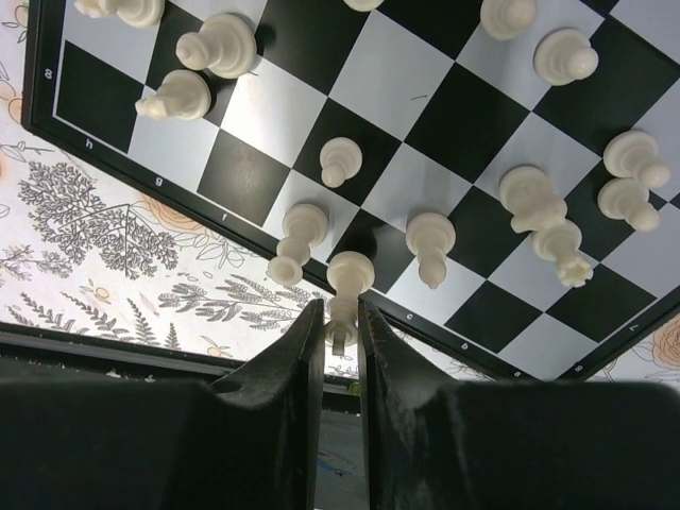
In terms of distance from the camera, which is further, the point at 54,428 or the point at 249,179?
the point at 249,179

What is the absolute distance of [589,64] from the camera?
0.112m

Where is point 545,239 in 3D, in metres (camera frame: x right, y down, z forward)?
(0.077, -0.008, 0.158)

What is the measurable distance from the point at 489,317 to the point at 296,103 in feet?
0.407

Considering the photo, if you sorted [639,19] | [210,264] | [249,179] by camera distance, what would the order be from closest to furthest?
[639,19] < [249,179] < [210,264]

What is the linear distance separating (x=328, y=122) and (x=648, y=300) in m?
0.151

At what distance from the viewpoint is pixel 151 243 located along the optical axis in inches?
8.53

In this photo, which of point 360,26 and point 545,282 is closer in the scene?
point 360,26

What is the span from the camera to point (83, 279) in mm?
238

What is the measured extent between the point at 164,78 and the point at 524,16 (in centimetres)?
12.3

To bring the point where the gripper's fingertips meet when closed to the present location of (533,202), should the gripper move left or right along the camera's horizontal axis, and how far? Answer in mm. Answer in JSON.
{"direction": "right", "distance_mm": 64}

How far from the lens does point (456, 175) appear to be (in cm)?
15.7

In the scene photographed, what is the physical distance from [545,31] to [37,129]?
0.196 m

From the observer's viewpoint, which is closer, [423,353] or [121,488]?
[121,488]

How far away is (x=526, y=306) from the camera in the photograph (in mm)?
184

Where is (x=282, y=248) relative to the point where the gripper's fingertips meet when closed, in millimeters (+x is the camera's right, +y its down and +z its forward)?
(-21, -24, 3)

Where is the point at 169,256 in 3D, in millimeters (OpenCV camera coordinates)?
(-92, -2, 219)

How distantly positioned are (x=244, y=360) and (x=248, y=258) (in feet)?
0.248

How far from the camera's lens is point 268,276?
217 mm

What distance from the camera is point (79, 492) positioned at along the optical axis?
0.095 ft

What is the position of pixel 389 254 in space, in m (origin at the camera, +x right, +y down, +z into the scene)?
(0.019, -0.002, 0.179)

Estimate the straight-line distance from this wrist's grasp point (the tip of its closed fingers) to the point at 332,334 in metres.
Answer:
0.008

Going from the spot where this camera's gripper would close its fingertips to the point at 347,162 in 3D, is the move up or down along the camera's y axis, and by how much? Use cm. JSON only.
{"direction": "up", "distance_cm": 5.5}

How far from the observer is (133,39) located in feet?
0.485

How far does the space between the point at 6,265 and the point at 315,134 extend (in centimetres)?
21.0

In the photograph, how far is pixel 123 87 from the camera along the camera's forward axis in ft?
0.518

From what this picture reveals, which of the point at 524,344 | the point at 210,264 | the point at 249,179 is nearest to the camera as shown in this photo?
the point at 249,179
